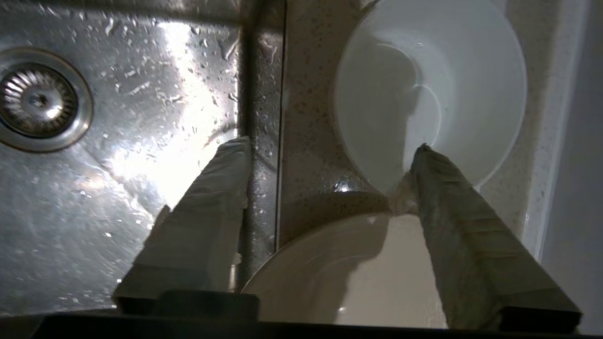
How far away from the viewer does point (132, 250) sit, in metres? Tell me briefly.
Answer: The distance from the camera to point (132, 250) is 0.389 m.
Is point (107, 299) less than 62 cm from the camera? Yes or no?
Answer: Yes
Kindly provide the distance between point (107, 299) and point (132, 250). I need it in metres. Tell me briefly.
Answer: Point (107, 299) and point (132, 250) sit about 0.071 m from each other.
